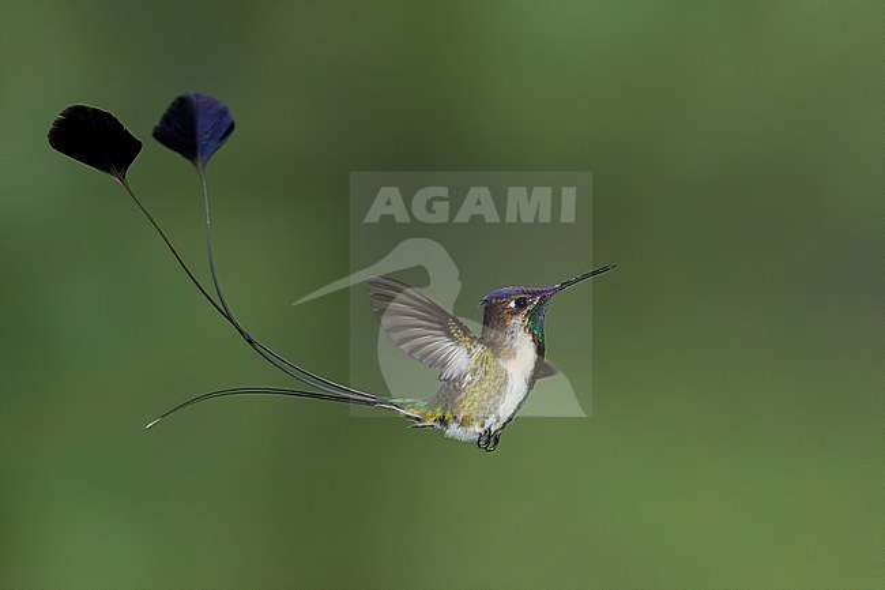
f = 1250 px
depth of the hummingbird near (399, 305)	27.8 cm.
